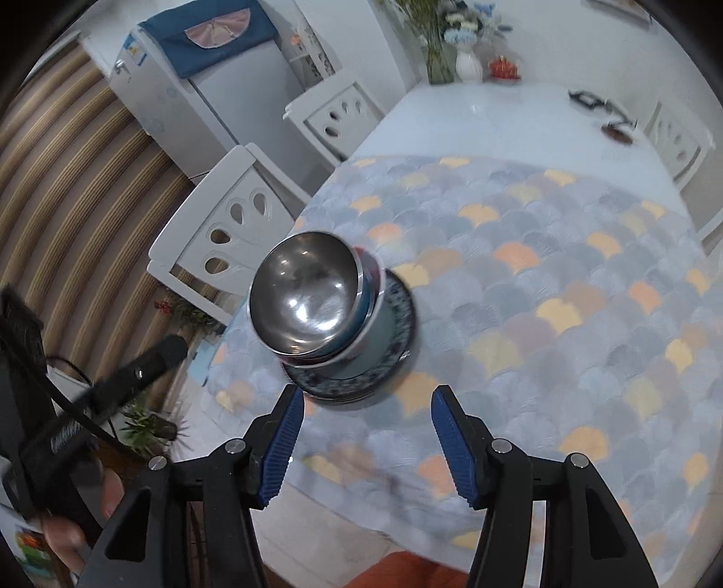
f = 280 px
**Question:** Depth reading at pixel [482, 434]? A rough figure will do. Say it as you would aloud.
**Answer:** eighty-three millimetres

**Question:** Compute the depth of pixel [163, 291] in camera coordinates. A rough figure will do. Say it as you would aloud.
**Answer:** one thousand two hundred eighty-seven millimetres

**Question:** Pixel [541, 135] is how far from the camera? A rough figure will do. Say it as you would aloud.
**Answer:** four hundred seven millimetres

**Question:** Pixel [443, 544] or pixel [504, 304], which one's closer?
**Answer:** pixel [443, 544]

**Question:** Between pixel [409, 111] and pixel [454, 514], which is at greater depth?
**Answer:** pixel [409, 111]

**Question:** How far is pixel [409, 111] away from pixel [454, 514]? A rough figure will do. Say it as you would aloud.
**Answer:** eight hundred eighty millimetres

